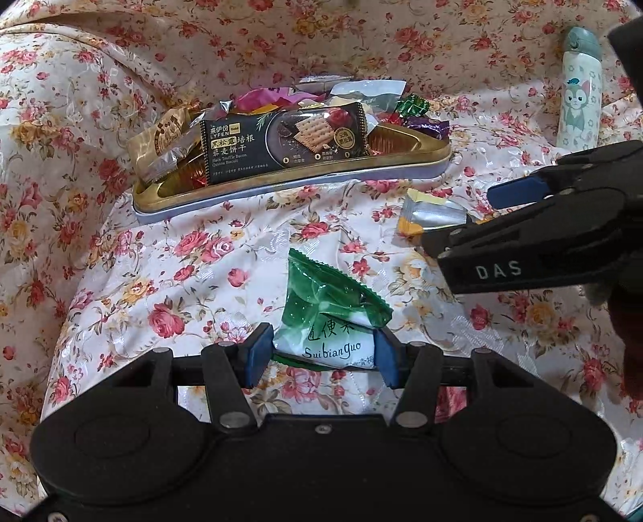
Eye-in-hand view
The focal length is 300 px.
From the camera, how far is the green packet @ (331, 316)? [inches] About 5.4 in.
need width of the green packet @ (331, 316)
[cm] Best guess: 4.6 cm.
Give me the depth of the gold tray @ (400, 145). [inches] I'd estimate 9.3 in.
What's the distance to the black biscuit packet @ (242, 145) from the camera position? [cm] Roughly 21.9 cm.
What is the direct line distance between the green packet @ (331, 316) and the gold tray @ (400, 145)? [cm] My estimate is 17.0 cm.
